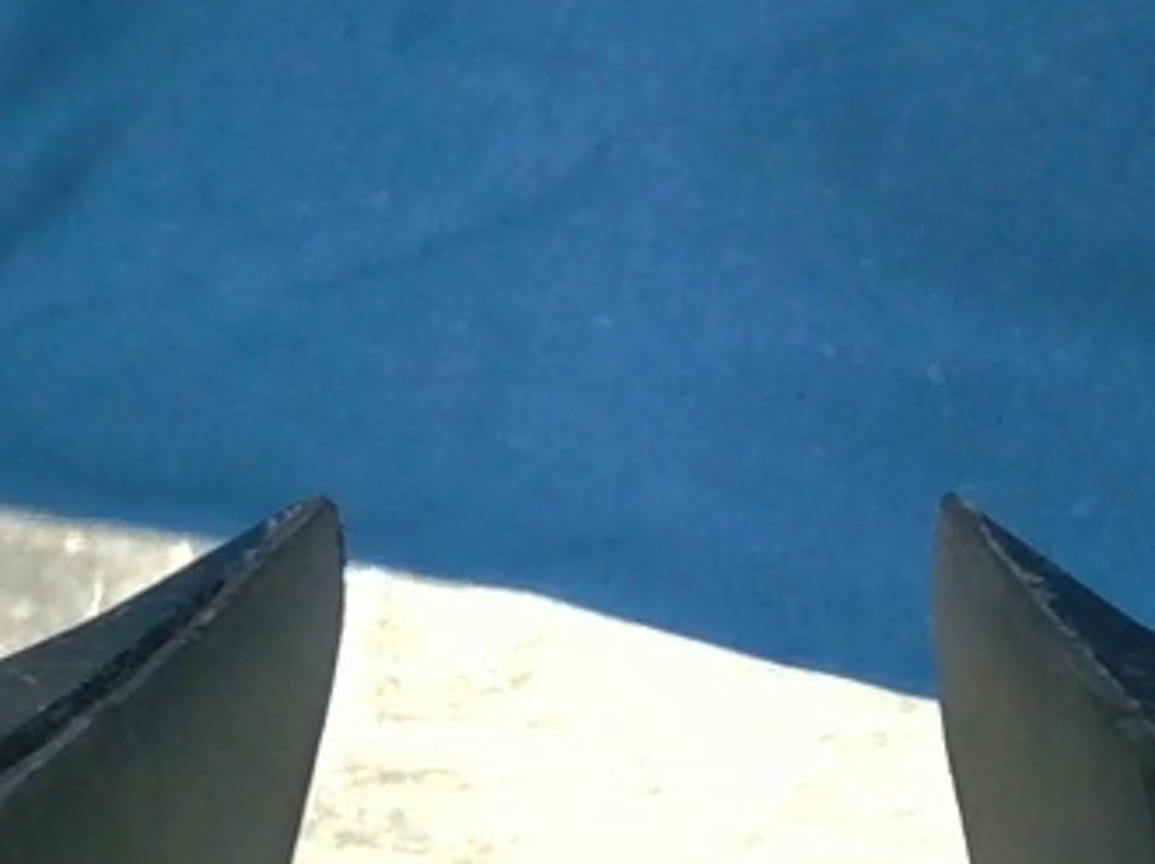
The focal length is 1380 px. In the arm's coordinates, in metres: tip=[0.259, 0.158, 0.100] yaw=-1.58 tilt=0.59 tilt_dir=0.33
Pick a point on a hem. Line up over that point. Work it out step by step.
Hem: pixel (582, 568)
Going straight down, the gripper lands at: (771, 311)
Offset right in the picture ≈ -0.035 m
Offset up in the picture ≈ -0.052 m
Picture right, in the arm's axes = (cos(yaw), sin(yaw)) = (cos(-1.58), sin(-1.58)) = (-0.009, -1.000)
Picture up, in the arm's axes = (-sin(yaw), cos(yaw)) = (1.000, -0.009)
Move = offset right × picture right + offset up × picture up = -0.035 × (-0.009, -1.000) + (-0.052) × (1.000, -0.009) = (-0.052, 0.035) m
Target = tip + move = (0.259, 0.158) + (-0.052, 0.035) = (0.207, 0.193) m
Length of the move = √((-0.052)² + 0.035²) = 0.063 m
Lined up before the move (within 0.02 m)? 0.063 ≥ 0.02, so no
